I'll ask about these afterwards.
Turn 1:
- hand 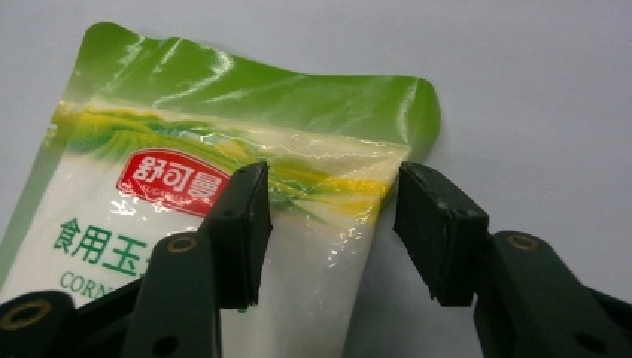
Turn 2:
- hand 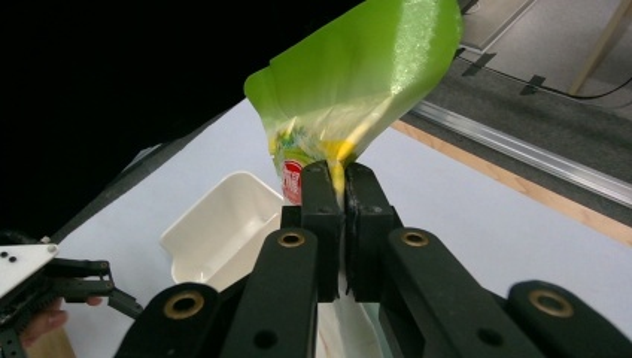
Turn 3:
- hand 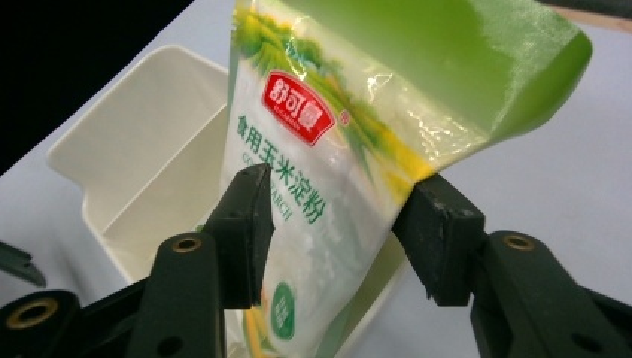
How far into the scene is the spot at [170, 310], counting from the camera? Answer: Roughly 5.4 centimetres
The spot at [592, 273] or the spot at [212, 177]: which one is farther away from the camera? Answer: The spot at [212, 177]
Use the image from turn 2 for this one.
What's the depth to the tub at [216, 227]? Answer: Roughly 39.5 centimetres
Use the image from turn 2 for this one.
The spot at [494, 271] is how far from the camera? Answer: Roughly 35.0 centimetres
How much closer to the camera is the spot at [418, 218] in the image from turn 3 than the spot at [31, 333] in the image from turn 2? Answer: 21.7 centimetres
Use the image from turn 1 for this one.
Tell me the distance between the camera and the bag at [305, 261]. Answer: Roughly 10.1 centimetres
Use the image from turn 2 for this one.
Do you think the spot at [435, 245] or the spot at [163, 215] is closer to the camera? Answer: The spot at [435, 245]
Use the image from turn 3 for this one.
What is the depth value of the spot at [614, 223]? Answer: Roughly 18.4 centimetres
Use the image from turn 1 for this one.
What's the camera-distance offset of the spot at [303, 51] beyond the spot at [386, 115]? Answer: Roughly 3.9 centimetres
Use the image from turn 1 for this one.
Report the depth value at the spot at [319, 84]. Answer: Roughly 12.0 centimetres
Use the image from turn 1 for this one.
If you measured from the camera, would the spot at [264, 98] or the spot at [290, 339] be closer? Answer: The spot at [290, 339]
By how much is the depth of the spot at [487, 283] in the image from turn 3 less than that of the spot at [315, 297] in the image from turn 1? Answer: 2.7 centimetres
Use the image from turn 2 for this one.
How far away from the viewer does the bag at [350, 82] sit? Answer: Roughly 11.4 centimetres
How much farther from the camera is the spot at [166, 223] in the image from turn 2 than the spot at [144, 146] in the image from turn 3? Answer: 20.9 centimetres
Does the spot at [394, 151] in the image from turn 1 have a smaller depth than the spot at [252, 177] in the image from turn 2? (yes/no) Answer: Yes
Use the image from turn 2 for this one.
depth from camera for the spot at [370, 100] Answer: Roughly 10.7 centimetres
